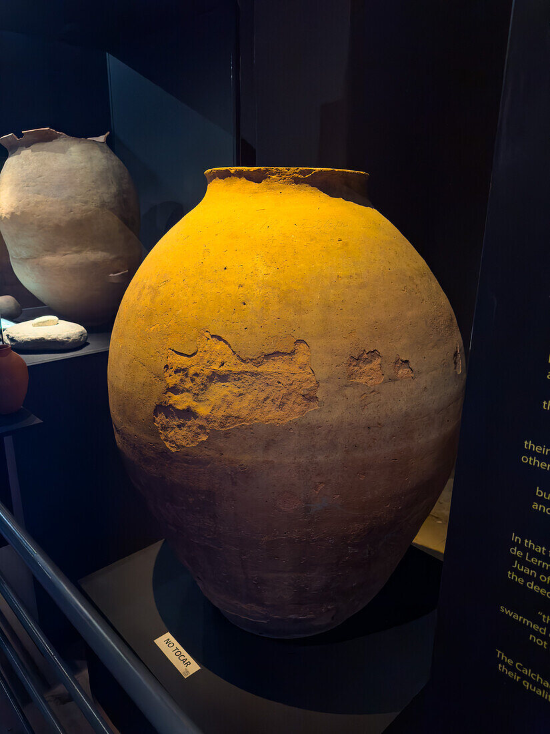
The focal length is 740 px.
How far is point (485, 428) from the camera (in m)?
0.917
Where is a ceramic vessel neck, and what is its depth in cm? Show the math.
Position in the image: (301, 177)
Opposite edges: (207, 170), (366, 186)
Span in pixels = sqrt((366 - 207)**2 + (186 - 170)**2) = 160 px
Actual span ~ 27.7 cm
Distance = focal length * actual span / span in pixels = 740 * 27.7 / 160 = 128.1 cm
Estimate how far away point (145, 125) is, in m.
2.362
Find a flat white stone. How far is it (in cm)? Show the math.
Position in the image: (45, 336)
Opposite edges: (5, 336), (87, 335)
Span in pixels = sqrt((87 - 5)**2 + (336 - 335)**2) = 82 px
Actual span ~ 22.1 cm
Distance = focal length * actual span / span in pixels = 740 * 22.1 / 82 = 199.4 cm
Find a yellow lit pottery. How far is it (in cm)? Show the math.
Position in the image: (288, 396)
Opposite edges: (277, 171), (299, 634)
Span in pixels = sqrt((299 - 277)**2 + (634 - 171)**2) = 464 px
Actual span ~ 74.6 cm
Distance = focal length * actual span / span in pixels = 740 * 74.6 / 464 = 119.0 cm
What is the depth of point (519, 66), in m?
0.819
